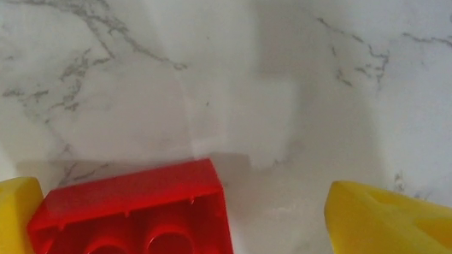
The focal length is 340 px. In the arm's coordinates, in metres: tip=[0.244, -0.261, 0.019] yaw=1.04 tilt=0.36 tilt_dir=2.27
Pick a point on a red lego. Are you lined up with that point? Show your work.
Red lego: pixel (135, 239)
Where the gripper would land: (184, 196)
Offset right in the picture ≈ -0.013 m
Offset up in the picture ≈ -0.007 m
Picture right, in the arm's axes = (cos(yaw), sin(yaw)) = (cos(1.04), sin(1.04)) = (0.506, 0.862)
Picture up, in the arm's axes = (-sin(yaw), cos(yaw)) = (-0.862, 0.506)
Move = offset right × picture right + offset up × picture up = -0.013 × (0.506, 0.862) + (-0.007) × (-0.862, 0.506) = (-0.001, -0.015) m
New position = tip + move = (0.244, -0.261) + (-0.001, -0.015) = (0.243, -0.276) m
Length of the move = √((-0.001)² + (-0.015)²) = 0.015 m
Lined up (within 0.02 m)? 0.015 < 0.02, so yes
